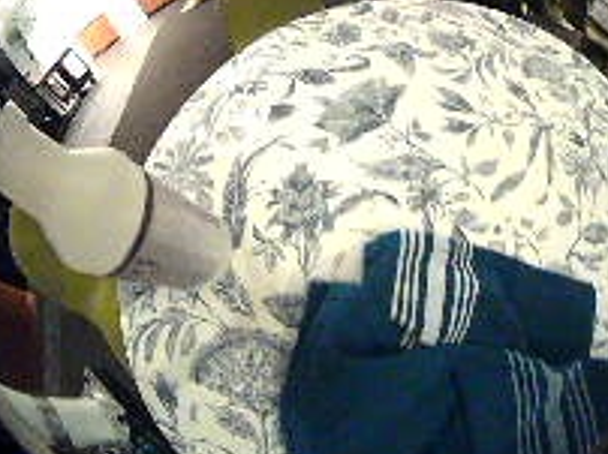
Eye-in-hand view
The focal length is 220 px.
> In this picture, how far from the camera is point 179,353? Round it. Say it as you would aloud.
Eight inches
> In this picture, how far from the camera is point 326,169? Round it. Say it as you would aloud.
Nine inches
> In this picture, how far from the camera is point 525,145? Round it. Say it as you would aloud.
Seven inches
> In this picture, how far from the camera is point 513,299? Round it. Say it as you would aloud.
Five inches
